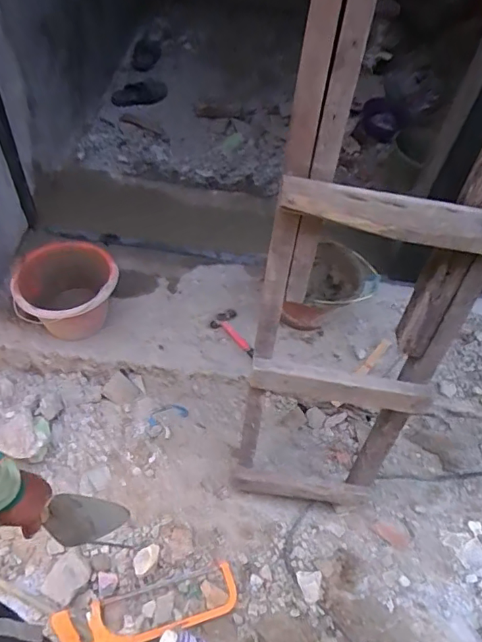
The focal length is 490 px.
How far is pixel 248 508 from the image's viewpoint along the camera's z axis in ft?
4.255

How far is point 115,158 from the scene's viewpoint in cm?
201.8

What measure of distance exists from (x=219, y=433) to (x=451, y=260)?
2.729ft

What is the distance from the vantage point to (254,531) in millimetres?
1332

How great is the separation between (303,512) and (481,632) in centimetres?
52.9

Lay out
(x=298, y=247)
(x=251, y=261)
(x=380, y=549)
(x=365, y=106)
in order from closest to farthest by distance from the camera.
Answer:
1. (x=298, y=247)
2. (x=380, y=549)
3. (x=251, y=261)
4. (x=365, y=106)

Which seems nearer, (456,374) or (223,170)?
(456,374)

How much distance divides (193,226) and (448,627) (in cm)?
151.5

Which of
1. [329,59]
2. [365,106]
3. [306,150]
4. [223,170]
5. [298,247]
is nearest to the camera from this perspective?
[329,59]

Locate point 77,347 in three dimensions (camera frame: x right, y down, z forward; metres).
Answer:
(-0.498, 0.082, 1.458)

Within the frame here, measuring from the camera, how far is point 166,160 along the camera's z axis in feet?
6.951

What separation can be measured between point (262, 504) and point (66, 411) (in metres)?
0.643

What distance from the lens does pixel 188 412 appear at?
1.428 metres

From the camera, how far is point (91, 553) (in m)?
1.267

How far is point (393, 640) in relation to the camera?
122.6cm

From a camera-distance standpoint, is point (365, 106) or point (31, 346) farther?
point (365, 106)

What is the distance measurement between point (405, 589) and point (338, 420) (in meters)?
0.484

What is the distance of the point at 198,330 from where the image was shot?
1597 mm

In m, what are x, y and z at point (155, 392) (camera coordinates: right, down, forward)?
(-0.259, 0.216, 1.454)

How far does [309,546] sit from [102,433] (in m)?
0.662

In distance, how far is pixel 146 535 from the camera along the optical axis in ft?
4.303

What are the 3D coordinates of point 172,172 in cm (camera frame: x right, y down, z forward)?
(-28.8, -61.6, 202.6)

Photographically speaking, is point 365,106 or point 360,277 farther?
point 365,106
